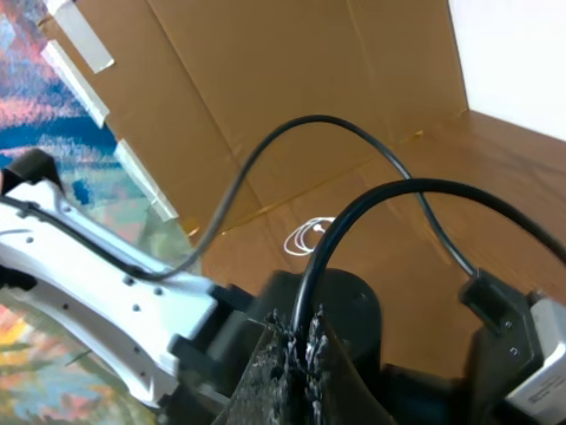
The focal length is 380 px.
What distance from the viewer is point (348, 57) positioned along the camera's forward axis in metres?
0.87

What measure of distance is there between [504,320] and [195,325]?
0.611 feet

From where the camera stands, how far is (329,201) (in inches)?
36.17

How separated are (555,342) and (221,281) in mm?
740

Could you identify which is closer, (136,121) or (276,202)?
(136,121)

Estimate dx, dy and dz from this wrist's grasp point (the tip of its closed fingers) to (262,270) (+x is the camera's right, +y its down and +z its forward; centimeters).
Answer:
(-4.4, 8.9, 71.9)

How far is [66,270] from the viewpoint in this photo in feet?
0.87

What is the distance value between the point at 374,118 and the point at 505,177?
344 millimetres

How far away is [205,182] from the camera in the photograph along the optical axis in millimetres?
949

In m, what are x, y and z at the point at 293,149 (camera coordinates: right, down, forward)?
(0.025, -0.156, 0.947)

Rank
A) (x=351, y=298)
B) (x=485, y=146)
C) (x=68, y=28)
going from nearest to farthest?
1. (x=351, y=298)
2. (x=68, y=28)
3. (x=485, y=146)

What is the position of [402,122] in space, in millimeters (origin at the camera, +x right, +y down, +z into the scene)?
(304, -230, 967)

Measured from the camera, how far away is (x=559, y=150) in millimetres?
716

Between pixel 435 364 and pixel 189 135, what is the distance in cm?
68.6

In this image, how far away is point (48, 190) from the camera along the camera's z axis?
0.968 feet

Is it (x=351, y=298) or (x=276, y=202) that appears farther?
(x=276, y=202)

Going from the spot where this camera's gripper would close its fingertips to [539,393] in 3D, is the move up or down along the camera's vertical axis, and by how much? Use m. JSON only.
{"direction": "down", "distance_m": 0.048}

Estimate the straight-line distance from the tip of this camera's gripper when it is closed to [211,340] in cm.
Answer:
17.8

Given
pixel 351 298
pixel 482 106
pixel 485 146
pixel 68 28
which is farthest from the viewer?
pixel 482 106

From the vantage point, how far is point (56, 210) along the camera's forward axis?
0.28 meters

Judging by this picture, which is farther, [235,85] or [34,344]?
[34,344]

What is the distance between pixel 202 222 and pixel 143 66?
15.48 inches

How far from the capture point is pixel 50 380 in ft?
3.70

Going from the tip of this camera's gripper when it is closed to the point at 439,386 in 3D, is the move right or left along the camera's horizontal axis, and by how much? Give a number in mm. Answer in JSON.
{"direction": "right", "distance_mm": 93}

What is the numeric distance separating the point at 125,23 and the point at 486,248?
0.80 meters

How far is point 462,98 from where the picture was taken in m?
0.97

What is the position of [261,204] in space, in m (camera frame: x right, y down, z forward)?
(-0.057, -0.020, 1.001)
